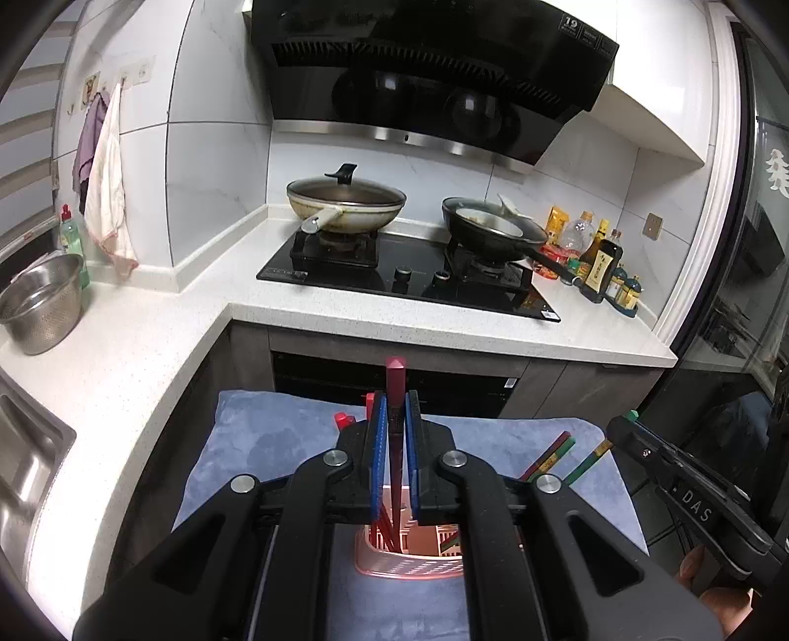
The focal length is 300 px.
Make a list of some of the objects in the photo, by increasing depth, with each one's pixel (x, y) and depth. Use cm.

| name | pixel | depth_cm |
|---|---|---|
| pink plastic basket | [422, 558] | 17.8 |
| black frying pan | [493, 232] | 70.6 |
| black gas stove | [382, 264] | 80.0 |

